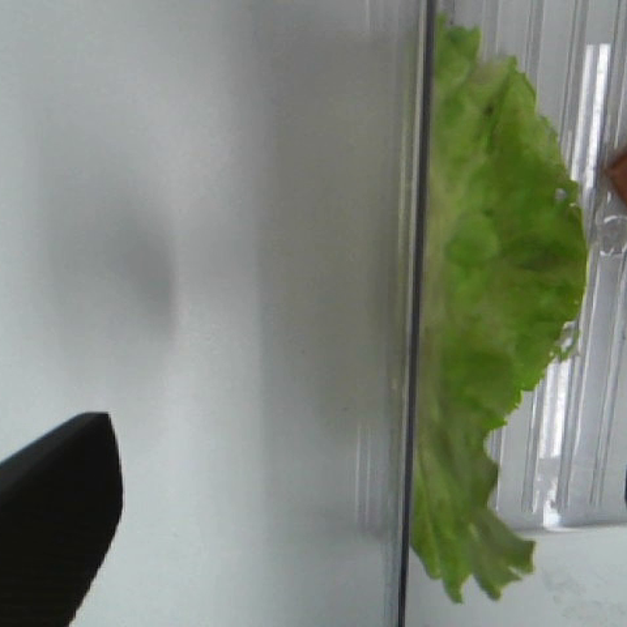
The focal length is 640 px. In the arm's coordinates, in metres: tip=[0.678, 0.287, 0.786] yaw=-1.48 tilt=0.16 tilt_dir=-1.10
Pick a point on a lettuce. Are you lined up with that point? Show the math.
Lettuce: pixel (500, 299)
Going straight down, the gripper lands at: (342, 342)
Error right in the image: about 0.041 m
Error up in the image: about 0.013 m
Image right, in the arm's axes = (cos(yaw), sin(yaw)) = (cos(-1.48), sin(-1.48)) = (0.091, -0.996)
Image up, in the arm's axes = (-sin(yaw), cos(yaw)) = (0.996, 0.091)
Move = error right * image right + error up * image up = 0.041 * (0.091, -0.996) + 0.013 * (0.996, 0.091) = (0.017, -0.040) m
Goal = tip + move = (0.678, 0.287) + (0.017, -0.040) = (0.695, 0.247) m
Length of the move = sqrt(0.017^2 + (-0.040)^2) = 0.043 m
Lined up (within 0.02 m)? 0.043 >= 0.02, so no
